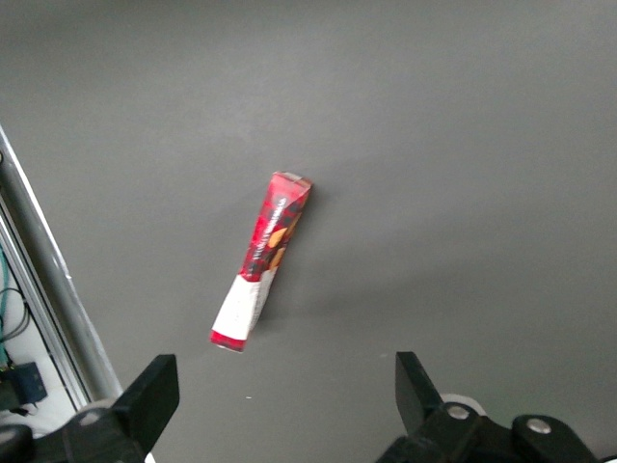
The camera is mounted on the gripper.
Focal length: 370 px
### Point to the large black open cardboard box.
no large black open cardboard box in this image

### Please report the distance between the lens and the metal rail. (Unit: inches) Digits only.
20.6

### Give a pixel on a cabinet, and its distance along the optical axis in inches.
no cabinet visible

